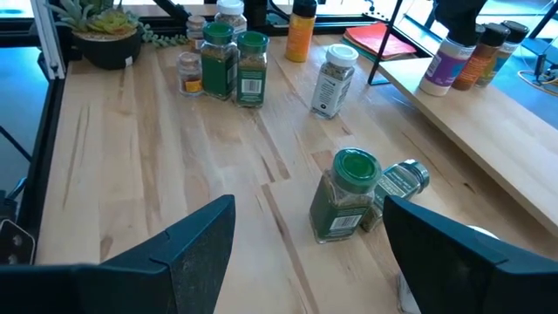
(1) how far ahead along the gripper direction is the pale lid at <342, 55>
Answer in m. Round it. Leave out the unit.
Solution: 0.33
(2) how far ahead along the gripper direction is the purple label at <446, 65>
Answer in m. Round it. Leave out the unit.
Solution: 0.36
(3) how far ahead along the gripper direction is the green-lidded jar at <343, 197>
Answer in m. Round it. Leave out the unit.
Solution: 0.13
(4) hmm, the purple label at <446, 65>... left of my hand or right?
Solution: right
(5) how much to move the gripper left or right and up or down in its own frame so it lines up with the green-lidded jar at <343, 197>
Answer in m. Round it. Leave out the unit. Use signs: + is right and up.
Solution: [0.04, -0.07]
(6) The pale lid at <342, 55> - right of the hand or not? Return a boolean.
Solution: True
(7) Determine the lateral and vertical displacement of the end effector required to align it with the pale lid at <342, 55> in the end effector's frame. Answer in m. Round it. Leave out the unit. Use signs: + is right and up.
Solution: [0.07, 0.05]
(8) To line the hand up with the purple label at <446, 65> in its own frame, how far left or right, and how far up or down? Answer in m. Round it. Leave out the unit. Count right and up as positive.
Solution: [0.24, 0.04]
